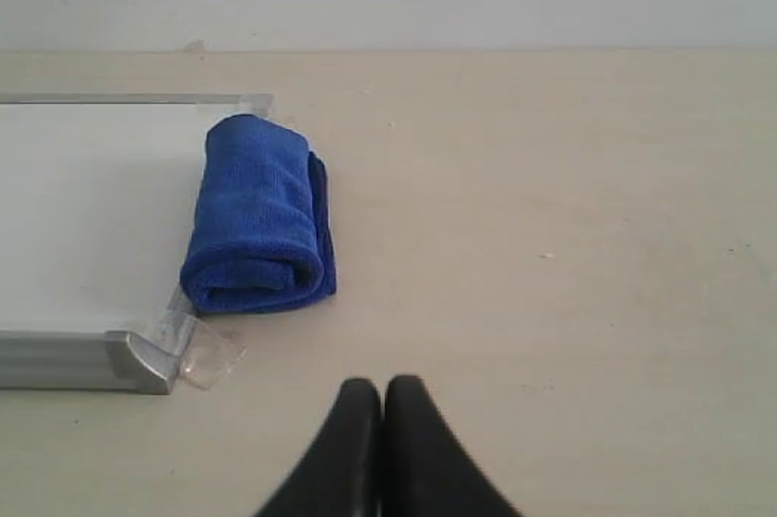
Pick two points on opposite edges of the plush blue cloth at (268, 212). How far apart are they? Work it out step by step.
Actual size ≈ 7.7 cm
Edges: (194, 214), (327, 211)
Size in the image = √((327 - 194)² + (214 - 211)²) = 133 px
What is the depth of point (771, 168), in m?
0.490
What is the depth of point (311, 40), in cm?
66.9
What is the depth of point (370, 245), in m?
0.435
